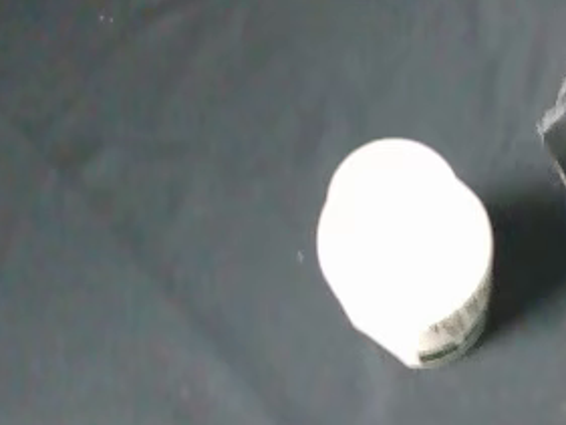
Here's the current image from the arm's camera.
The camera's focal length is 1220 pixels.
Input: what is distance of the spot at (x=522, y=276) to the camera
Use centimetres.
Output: 49.8
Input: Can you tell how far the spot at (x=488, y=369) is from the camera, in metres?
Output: 0.491
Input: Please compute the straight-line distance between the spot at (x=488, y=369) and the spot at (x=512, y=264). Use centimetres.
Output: 4.5
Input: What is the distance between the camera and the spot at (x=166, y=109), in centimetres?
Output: 54.4
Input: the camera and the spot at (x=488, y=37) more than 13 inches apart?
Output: yes
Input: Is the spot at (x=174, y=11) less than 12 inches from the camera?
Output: no
